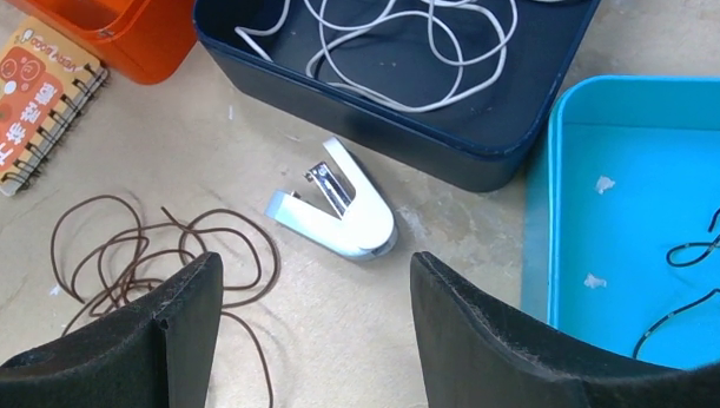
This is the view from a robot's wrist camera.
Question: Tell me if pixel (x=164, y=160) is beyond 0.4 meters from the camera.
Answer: No

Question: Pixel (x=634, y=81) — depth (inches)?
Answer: 8.8

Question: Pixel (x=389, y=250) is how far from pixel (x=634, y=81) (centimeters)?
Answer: 13.6

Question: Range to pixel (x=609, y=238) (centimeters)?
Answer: 26.2

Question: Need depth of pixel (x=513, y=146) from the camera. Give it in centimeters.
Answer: 22.1

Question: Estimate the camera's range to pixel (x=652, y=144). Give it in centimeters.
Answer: 27.0

